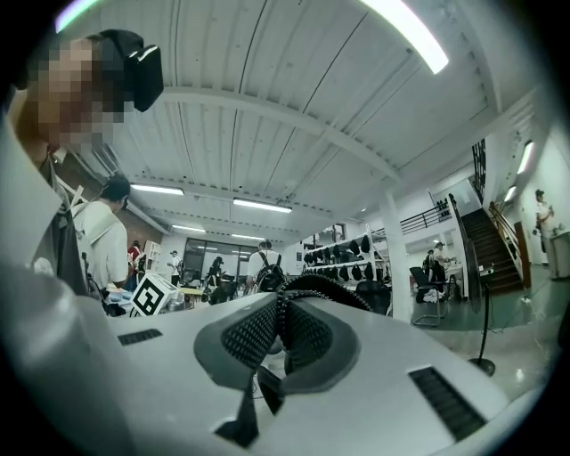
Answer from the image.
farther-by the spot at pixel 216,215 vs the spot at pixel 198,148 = 8 ft
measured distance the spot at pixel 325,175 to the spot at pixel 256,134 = 5 ft
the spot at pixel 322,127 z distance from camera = 4 ft
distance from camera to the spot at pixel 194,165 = 7 ft
